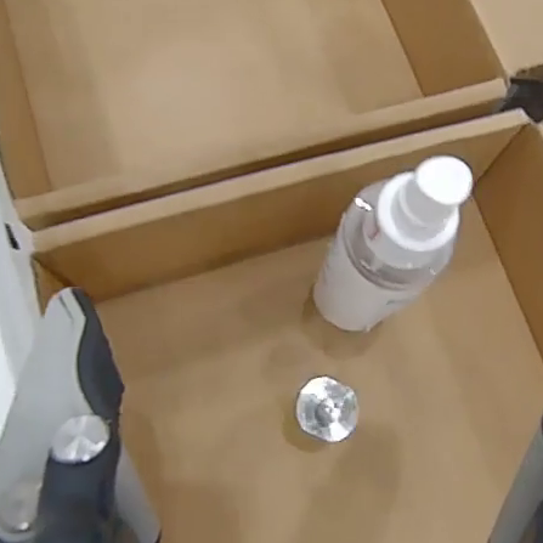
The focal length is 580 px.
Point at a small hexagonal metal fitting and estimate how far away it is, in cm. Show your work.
Position in the image: (327, 408)
Endpoints: (320, 442), (333, 377)
Apparent size = sqrt((333 - 320)**2 + (442 - 377)**2) = 66 px
True size ~ 3.0 cm
Depth = focal length * true size / apparent size = 580 * 3.0 / 66 = 26.4 cm
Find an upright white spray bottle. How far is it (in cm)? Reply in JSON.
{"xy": [384, 248], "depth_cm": 18.7}
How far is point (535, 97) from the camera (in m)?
0.261
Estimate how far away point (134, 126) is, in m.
0.294
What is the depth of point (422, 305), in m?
0.295
